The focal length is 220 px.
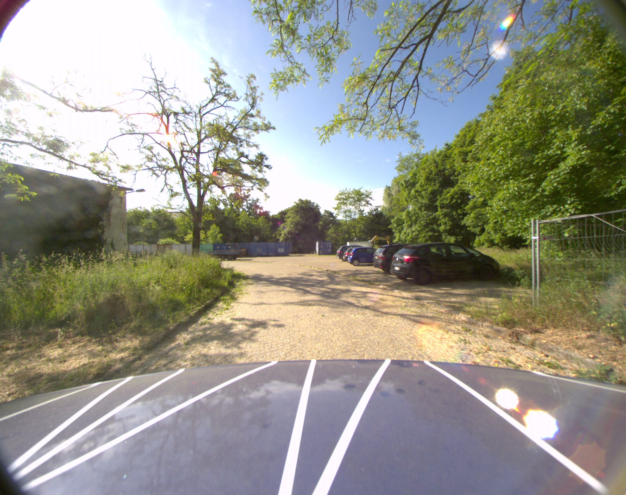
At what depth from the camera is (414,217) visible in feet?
116

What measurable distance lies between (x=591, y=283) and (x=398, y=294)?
5029mm

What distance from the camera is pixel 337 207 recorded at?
53.1 meters

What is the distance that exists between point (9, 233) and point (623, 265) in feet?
69.5

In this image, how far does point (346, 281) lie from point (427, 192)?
24.8 metres

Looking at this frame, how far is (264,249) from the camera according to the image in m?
39.9

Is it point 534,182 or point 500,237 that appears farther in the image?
point 500,237

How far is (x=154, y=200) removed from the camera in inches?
612

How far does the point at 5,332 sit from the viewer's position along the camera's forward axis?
4.12m

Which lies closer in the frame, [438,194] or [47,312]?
[47,312]

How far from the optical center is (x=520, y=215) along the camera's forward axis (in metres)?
13.6

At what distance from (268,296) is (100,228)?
1226cm

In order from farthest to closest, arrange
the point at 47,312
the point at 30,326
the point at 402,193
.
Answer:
the point at 402,193, the point at 47,312, the point at 30,326

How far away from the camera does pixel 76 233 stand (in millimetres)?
11391

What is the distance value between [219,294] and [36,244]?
30.4ft

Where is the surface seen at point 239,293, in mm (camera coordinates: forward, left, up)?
(8501, 2882, -1692)

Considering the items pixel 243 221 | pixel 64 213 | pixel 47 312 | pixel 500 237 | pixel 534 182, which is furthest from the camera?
pixel 243 221

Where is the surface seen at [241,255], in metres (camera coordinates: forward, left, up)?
(32.52, 10.80, -0.80)

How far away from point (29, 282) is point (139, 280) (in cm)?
242

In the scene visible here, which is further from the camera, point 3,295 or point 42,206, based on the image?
point 42,206

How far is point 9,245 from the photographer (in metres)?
9.02

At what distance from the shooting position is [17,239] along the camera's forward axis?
9168 millimetres

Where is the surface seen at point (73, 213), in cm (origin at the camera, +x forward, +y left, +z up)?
(1151, 1260, 191)
